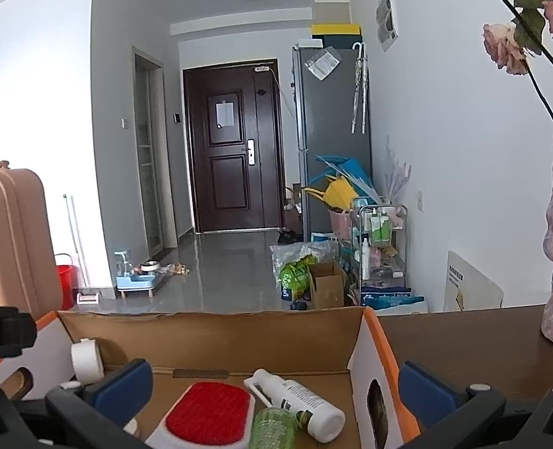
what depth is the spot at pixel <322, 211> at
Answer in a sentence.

The range from the camera to the spot at pixel <322, 211> is 287.2 centimeters.

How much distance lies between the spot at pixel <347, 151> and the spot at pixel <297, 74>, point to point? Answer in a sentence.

The vector from the spot at pixel <347, 151> to the spot at pixel <297, 74> has a length of 70.7 centimeters.

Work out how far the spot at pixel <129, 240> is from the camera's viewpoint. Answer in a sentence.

Relative to the camera, the spot at pixel <129, 240> sits at a depth of 304.5 centimeters.

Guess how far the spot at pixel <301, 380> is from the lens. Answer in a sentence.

The z-distance from the camera to the spot at pixel <301, 380> is 33.1 centimeters.

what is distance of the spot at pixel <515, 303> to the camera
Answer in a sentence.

The range from the camera to the spot at pixel <515, 303> is 82.4 centimeters.

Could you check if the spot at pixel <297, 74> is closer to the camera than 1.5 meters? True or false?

False

